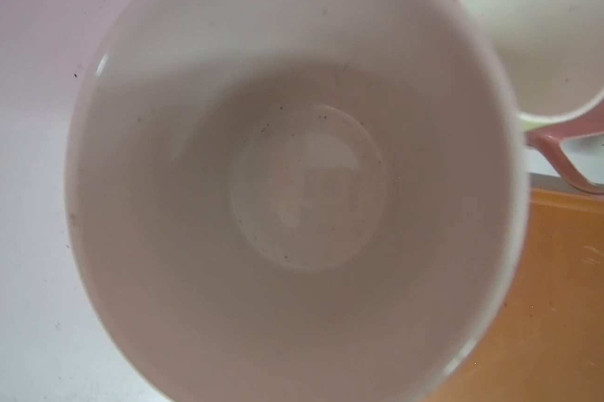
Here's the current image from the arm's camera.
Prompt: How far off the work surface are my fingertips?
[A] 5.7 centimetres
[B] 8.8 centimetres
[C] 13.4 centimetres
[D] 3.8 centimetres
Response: C

